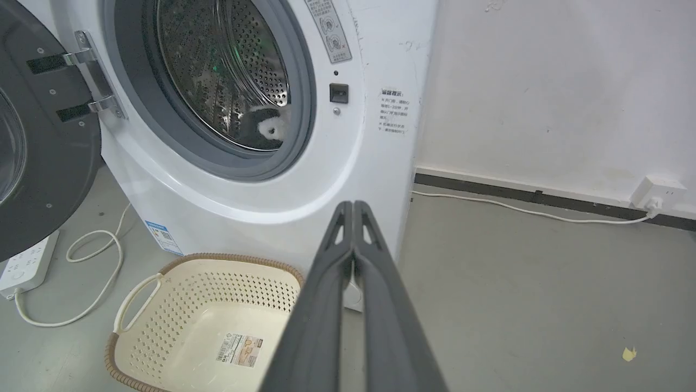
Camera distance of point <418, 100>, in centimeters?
28.4

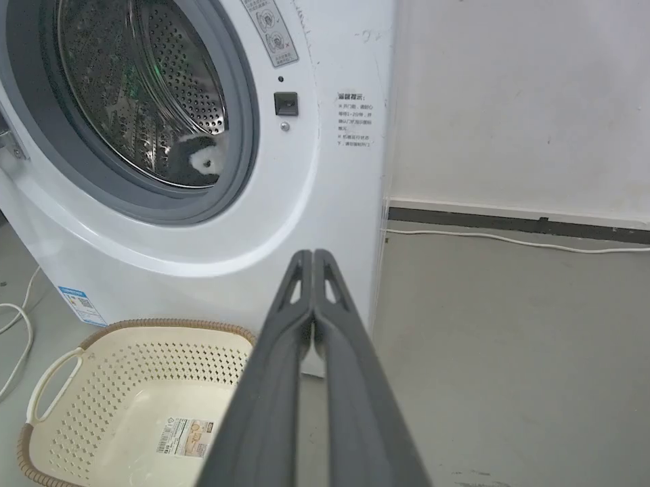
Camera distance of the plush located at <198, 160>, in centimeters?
57.9

